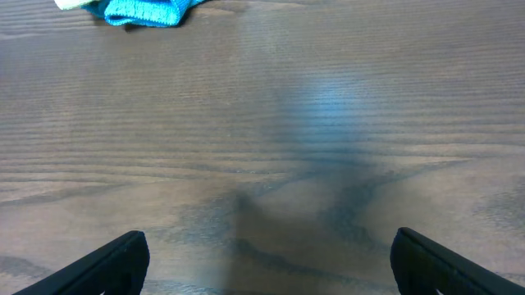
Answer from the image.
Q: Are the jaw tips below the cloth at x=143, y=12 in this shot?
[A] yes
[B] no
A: A
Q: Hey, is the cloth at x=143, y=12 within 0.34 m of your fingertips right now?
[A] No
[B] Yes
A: B
